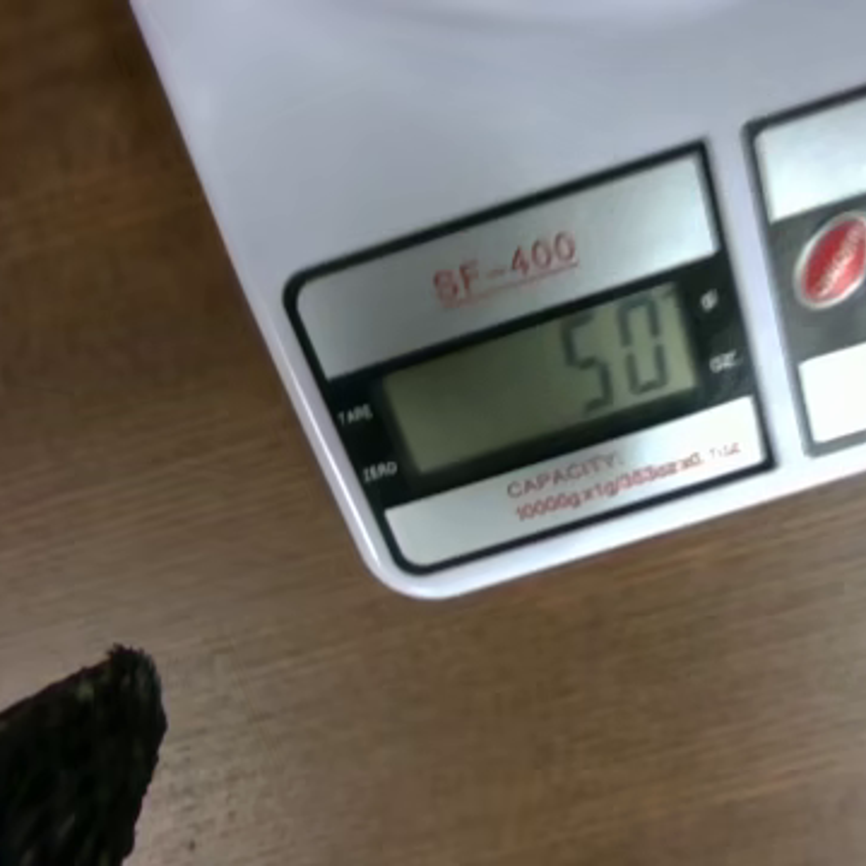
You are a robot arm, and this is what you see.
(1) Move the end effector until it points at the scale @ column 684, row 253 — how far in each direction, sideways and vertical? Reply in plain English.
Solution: Needs 2.3cm to the right and 4.4cm up to point at the scale @ column 684, row 253.
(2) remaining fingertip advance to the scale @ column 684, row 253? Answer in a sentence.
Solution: I'd say 5.0cm.
